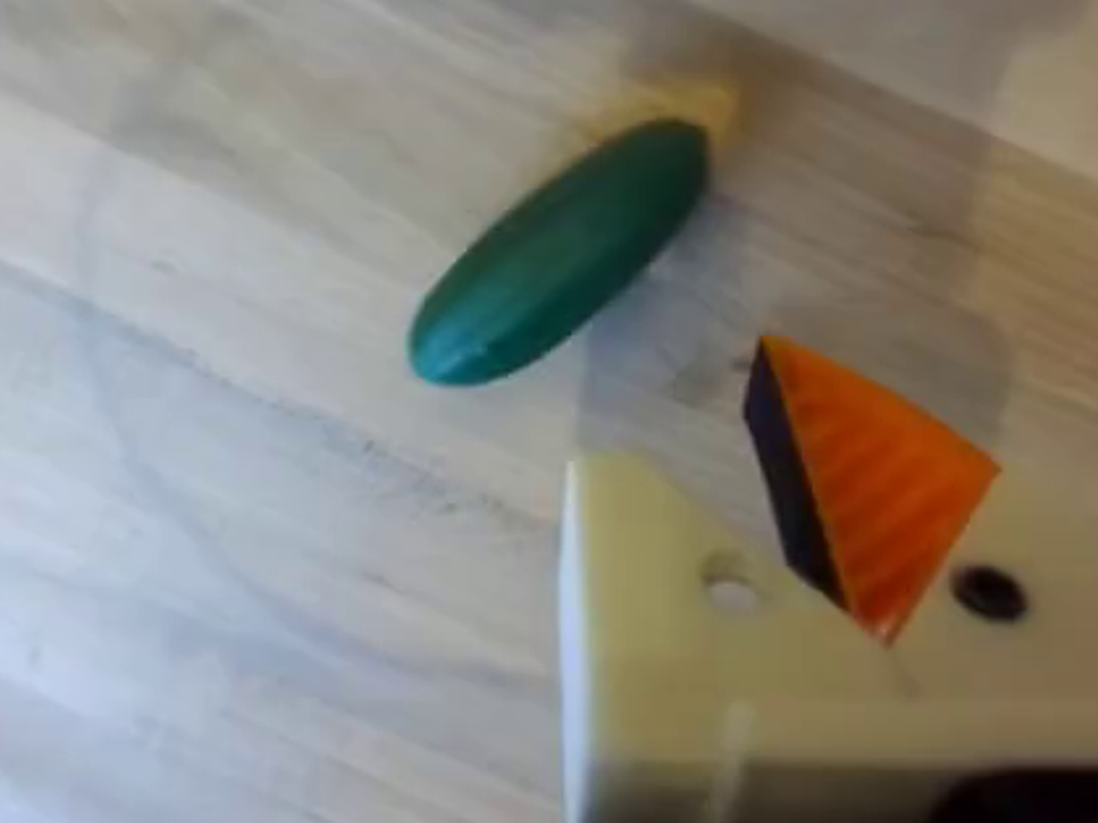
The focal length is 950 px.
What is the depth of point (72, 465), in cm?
29.9
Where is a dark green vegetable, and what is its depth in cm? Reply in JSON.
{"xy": [585, 234], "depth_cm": 22.9}
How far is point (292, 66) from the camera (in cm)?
26.7
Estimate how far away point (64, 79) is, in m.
0.278
